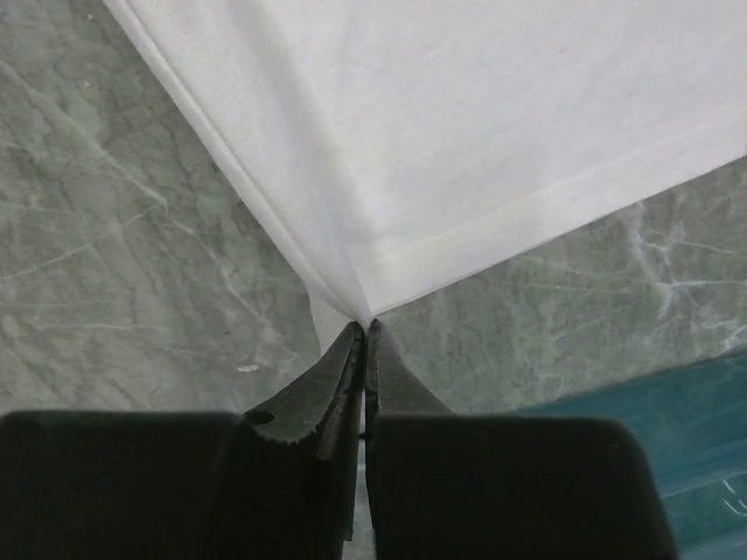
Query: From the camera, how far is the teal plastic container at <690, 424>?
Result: 302 mm
